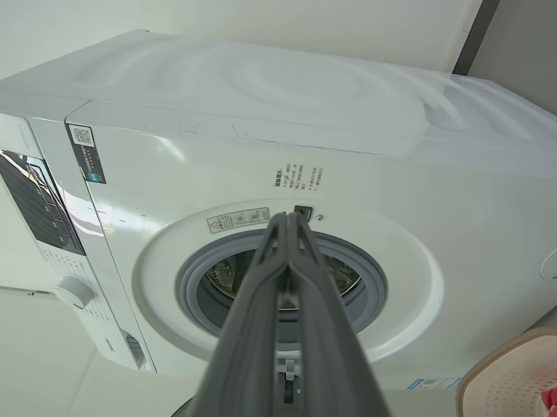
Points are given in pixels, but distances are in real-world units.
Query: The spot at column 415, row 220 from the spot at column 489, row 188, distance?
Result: 0.084 metres
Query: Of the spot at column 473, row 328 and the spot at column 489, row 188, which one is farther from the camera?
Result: The spot at column 473, row 328
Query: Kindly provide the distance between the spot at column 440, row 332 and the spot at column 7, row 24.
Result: 1.269 metres
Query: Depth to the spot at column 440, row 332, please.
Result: 0.494 metres
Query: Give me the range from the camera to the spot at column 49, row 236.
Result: 0.377 metres
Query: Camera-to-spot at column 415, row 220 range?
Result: 0.330 metres
